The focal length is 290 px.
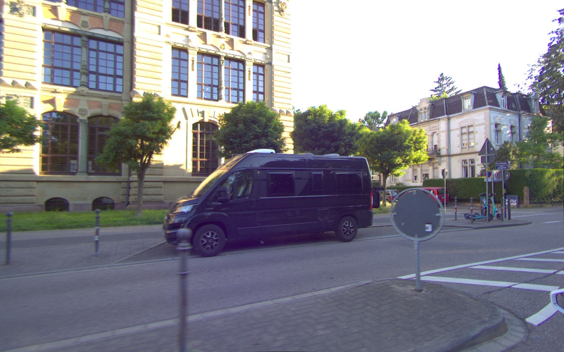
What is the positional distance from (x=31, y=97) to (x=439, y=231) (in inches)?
820

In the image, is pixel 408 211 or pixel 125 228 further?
pixel 125 228

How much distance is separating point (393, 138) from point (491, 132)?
2283 cm

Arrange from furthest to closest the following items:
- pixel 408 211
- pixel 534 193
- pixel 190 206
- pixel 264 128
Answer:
pixel 534 193, pixel 264 128, pixel 190 206, pixel 408 211

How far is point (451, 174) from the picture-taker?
119 feet

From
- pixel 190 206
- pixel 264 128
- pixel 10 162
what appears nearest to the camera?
pixel 190 206

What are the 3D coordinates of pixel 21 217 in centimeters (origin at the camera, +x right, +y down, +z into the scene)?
(-1041, 150, 1145)

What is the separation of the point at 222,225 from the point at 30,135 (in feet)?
33.4

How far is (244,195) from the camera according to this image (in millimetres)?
7146

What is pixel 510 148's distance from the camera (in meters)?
28.6

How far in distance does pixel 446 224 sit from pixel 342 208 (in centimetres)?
572

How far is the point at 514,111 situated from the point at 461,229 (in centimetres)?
3418

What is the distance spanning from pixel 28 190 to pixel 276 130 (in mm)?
13600

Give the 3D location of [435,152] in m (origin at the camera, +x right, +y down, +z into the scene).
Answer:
(19.74, -3.17, 37.63)

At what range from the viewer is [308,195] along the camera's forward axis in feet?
25.8

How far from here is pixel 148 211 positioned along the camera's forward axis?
12775 mm

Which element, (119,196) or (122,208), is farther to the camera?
(119,196)

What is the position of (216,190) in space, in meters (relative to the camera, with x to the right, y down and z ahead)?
(-1.56, 0.28, 6.69)

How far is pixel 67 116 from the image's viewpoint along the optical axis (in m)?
16.8

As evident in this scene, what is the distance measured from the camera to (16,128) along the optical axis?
11007 millimetres

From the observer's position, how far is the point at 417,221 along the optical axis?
3.86m

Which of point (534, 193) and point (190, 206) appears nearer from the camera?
point (190, 206)

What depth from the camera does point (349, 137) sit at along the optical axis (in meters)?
16.1
